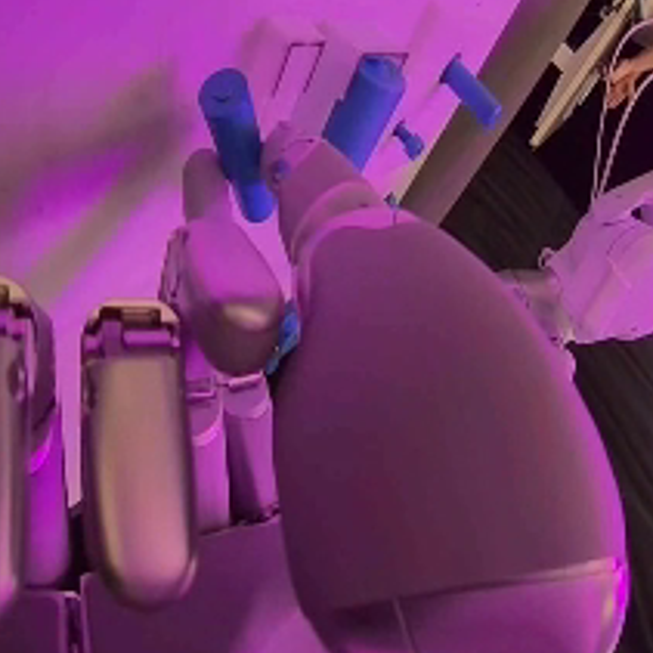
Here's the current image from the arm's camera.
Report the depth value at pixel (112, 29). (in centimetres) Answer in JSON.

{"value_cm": 8.4}

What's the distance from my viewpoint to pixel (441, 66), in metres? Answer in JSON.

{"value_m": 0.246}

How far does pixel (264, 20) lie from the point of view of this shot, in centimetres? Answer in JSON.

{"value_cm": 12.1}

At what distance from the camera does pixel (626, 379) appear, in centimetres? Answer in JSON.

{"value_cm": 181.1}

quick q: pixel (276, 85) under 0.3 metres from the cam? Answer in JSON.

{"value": true}

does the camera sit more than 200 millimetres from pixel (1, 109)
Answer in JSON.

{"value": false}

